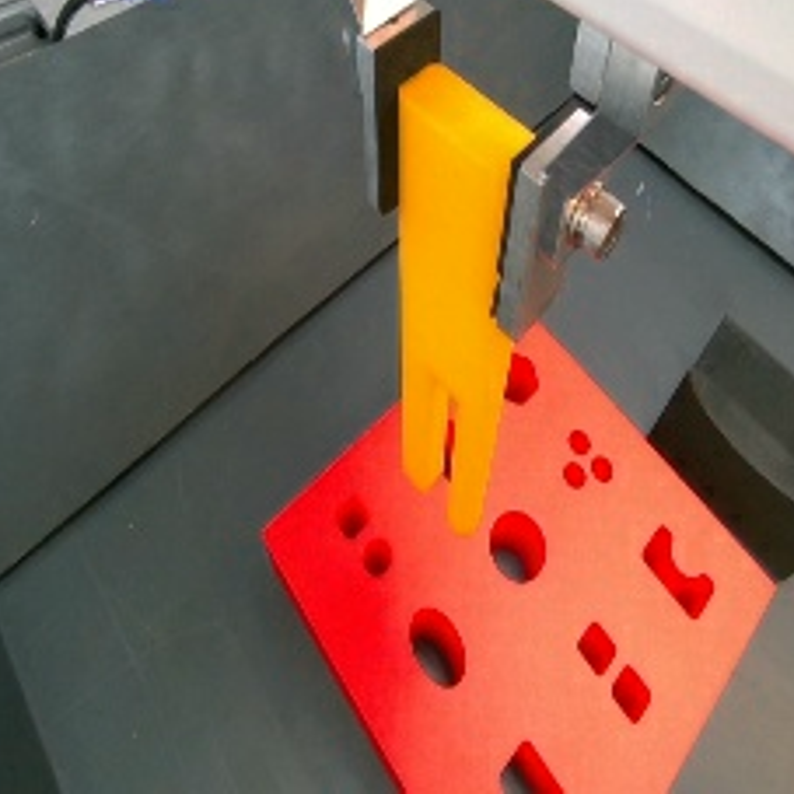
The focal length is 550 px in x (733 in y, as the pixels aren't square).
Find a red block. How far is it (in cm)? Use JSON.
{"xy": [596, 613], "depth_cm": 32.5}
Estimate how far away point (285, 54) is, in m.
0.44
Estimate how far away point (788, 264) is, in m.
0.53
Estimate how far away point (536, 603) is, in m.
0.33
